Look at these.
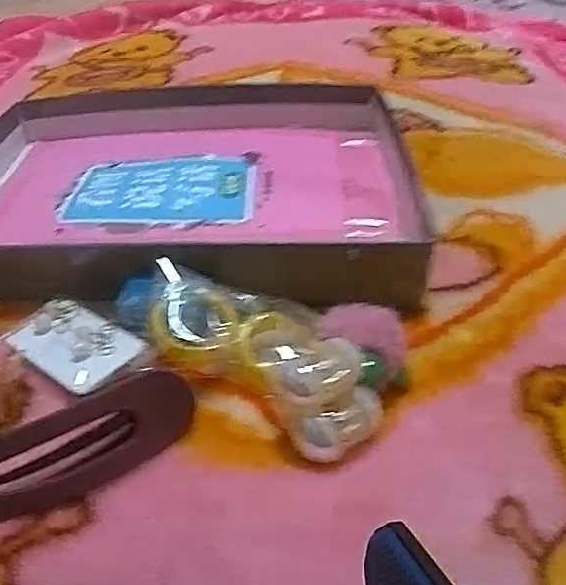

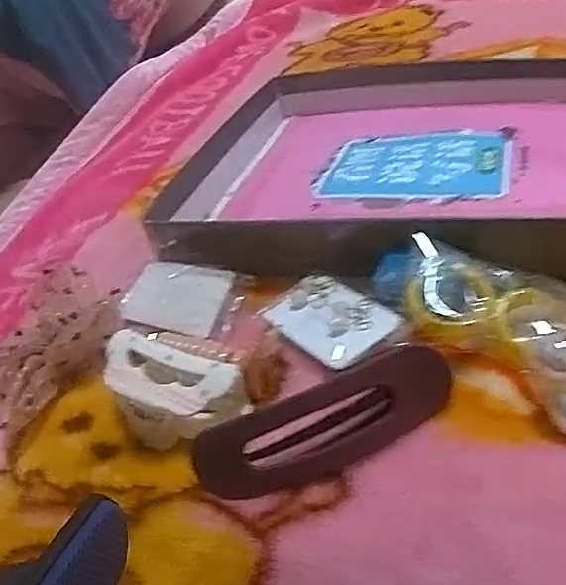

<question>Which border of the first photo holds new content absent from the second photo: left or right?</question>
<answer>right</answer>
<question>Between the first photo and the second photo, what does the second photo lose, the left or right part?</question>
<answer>right</answer>
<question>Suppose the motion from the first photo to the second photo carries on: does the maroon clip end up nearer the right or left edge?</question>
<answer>right</answer>
